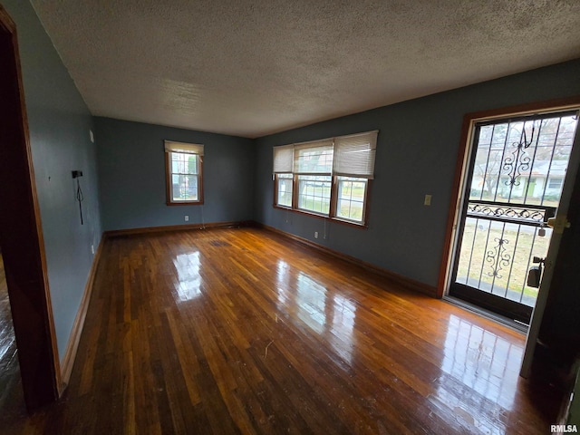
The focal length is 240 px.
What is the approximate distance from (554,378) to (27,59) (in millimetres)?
3853

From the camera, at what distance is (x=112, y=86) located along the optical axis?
9.48 ft

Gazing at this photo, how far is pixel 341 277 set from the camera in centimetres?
331

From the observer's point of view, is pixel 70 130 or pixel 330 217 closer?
pixel 70 130

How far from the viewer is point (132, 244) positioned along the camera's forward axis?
14.7 feet

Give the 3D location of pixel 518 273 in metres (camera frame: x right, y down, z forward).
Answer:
(2.36, 0.57, 2.46)

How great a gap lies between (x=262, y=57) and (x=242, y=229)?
442cm

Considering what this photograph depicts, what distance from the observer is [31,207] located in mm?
1217

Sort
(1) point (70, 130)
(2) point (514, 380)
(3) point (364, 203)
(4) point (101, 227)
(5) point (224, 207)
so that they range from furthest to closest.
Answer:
1. (5) point (224, 207)
2. (4) point (101, 227)
3. (3) point (364, 203)
4. (1) point (70, 130)
5. (2) point (514, 380)

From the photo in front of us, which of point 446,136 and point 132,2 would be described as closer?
point 132,2

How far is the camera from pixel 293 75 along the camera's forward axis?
2.40m

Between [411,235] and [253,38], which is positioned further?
[411,235]

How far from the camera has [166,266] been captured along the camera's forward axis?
11.3 feet

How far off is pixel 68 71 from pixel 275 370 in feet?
11.2

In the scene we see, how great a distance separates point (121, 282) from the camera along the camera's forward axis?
2.94 m

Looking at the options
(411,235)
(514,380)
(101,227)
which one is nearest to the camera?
(514,380)

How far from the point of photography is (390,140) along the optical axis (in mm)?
3246

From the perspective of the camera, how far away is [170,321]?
219cm

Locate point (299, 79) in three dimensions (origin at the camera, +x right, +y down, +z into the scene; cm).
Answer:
(10, -144, 249)

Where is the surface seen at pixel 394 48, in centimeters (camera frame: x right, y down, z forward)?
(81, -130, 184)

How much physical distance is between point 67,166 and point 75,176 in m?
0.25

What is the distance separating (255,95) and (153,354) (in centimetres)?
291

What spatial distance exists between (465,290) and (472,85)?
2214 mm
